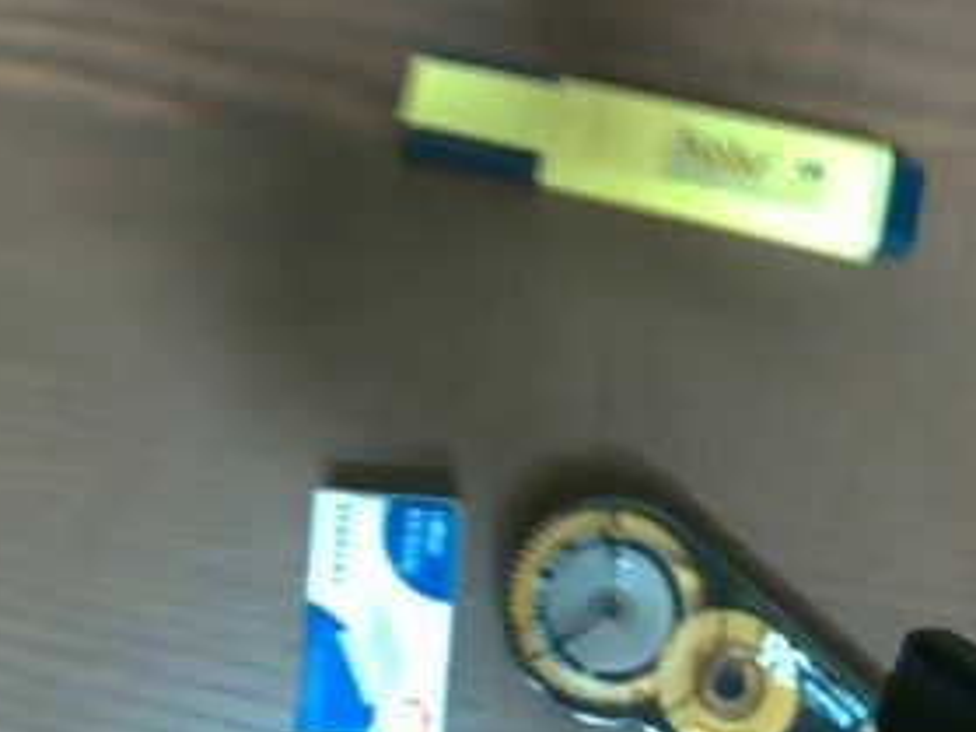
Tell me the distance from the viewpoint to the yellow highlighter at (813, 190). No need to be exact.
Estimated at 25 centimetres.

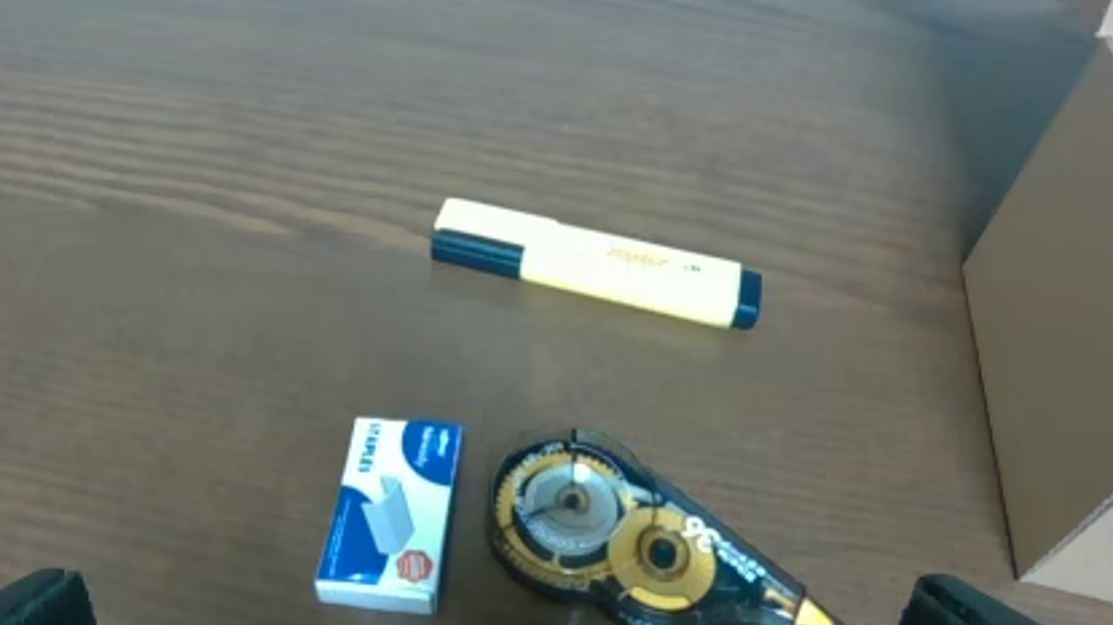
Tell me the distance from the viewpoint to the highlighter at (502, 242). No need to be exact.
Estimated at 31 centimetres.

